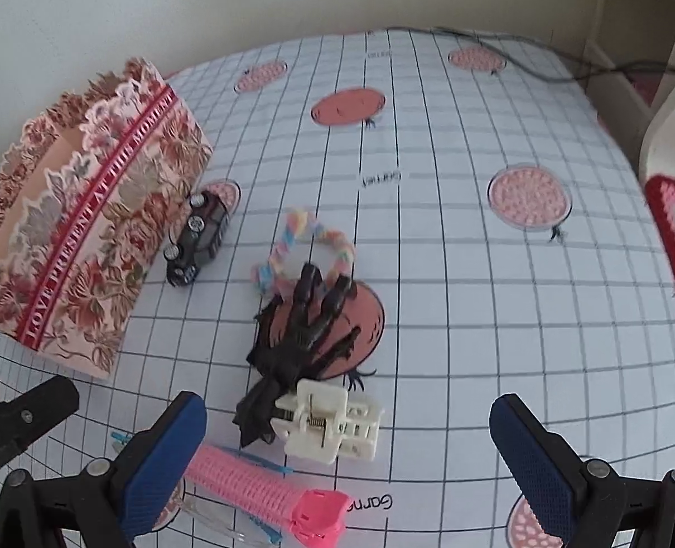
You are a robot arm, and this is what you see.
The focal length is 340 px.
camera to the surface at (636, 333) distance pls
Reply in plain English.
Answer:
Along the camera's viewing axis, the surface at (636, 333) is 0.161 metres out.
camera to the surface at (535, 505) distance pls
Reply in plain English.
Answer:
Along the camera's viewing axis, the surface at (535, 505) is 0.064 metres out.
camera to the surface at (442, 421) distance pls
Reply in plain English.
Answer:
Along the camera's viewing axis, the surface at (442, 421) is 0.167 metres out.
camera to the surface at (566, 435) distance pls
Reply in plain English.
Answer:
Along the camera's viewing axis, the surface at (566, 435) is 0.147 metres out.
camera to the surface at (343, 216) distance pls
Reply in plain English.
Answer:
Along the camera's viewing axis, the surface at (343, 216) is 0.241 metres out.
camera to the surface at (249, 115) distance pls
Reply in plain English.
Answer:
Along the camera's viewing axis, the surface at (249, 115) is 0.327 metres out.
